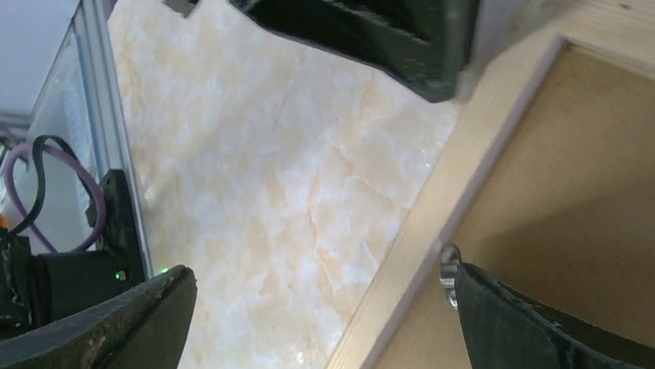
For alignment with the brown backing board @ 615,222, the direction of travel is right.
